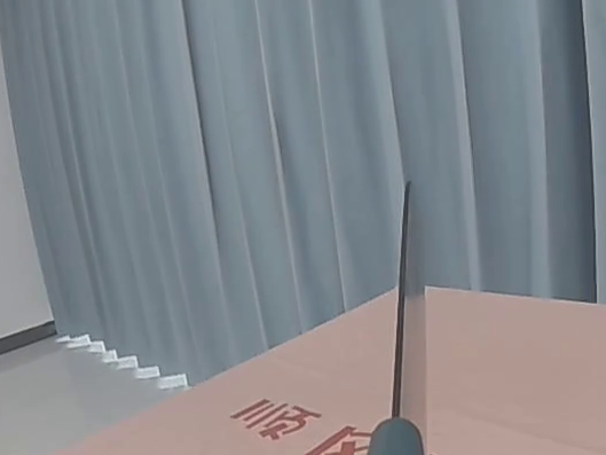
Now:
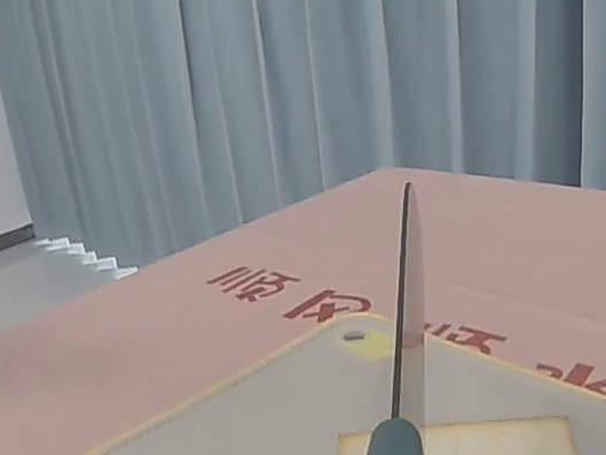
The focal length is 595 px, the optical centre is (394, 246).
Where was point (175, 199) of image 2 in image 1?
[197, 304]
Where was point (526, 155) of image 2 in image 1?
[541, 259]
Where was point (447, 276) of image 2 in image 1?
[464, 410]
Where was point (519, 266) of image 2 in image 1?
[535, 397]
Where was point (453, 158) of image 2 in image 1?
[469, 264]
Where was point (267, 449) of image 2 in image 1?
out of view
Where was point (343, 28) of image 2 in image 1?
[357, 136]
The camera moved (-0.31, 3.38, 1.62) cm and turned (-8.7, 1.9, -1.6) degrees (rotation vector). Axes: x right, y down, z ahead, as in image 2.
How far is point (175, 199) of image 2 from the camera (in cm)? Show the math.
Same point in image 1: (197, 304)
Lens distortion: too large to triangulate
Estimated depth ≈ 201.0 cm
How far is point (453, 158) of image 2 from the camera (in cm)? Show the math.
Same point in image 1: (469, 264)
Lens distortion: small
Without the rotation = (469, 264) rotated by (8.7, -1.9, 1.6) degrees = (450, 175)
Parallax in y = 175 − 158 = 17 px
Pixels from centre = 175 − 246 = -71 px
Depth = (focal length × move down − pixels from centre × move ahead) ÷ parallax = (595 × 3.38 − (-71) × 1.62) ÷ 17 = (2011.1 − (-115.02)) ÷ 17 = 2126.12 ÷ 17 = 125.1 cm
